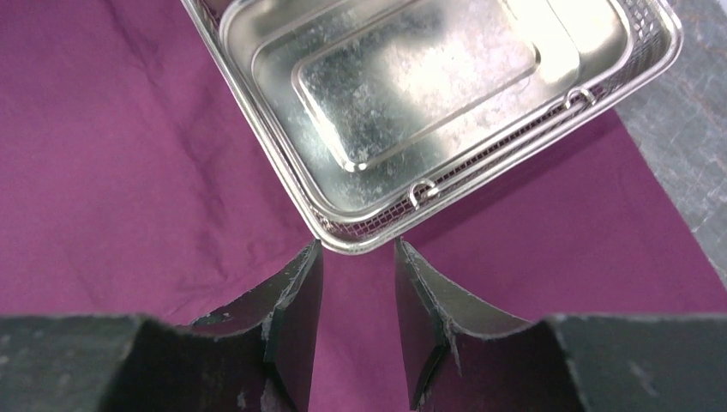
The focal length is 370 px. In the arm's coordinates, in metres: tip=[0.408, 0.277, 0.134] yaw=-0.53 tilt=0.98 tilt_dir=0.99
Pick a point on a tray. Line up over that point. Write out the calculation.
Tray: pixel (402, 96)
Spot straight below the gripper: (351, 247)
Error right in the picture ≈ 0.040 m
Error up in the picture ≈ 0.109 m
Picture right, in the arm's axes = (cos(yaw), sin(yaw)) = (cos(-0.53), sin(-0.53)) = (0.863, -0.506)
Picture up, in the arm's axes = (-sin(yaw), cos(yaw)) = (0.506, 0.863)
Move = error right × picture right + error up × picture up = 0.040 × (0.863, -0.506) + 0.109 × (0.506, 0.863) = (0.090, 0.074) m
New position = tip + move = (0.408, 0.277) + (0.090, 0.074) = (0.498, 0.351) m
Distance to move = √(0.090² + 0.074²) = 0.117 m
Lined up before the move (within 0.02 m)? 0.117 ≥ 0.02, so no
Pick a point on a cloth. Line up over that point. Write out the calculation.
Cloth: pixel (153, 222)
Spot straight below the gripper: (351, 247)
Error right in the picture ≈ -0.140 m
Error up in the picture ≈ 0.016 m
Picture right, in the arm's axes = (cos(yaw), sin(yaw)) = (cos(-0.53), sin(-0.53)) = (0.863, -0.506)
Picture up, in the arm's axes = (-sin(yaw), cos(yaw)) = (0.506, 0.863)
Move = error right × picture right + error up × picture up = -0.140 × (0.863, -0.506) + 0.016 × (0.506, 0.863) = (-0.113, 0.085) m
New position = tip + move = (0.408, 0.277) + (-0.113, 0.085) = (0.295, 0.362) m
Distance to move = √((-0.113)² + 0.085²) = 0.141 m
Lined up before the move (within 0.02 m)? 0.141 ≥ 0.02, so no
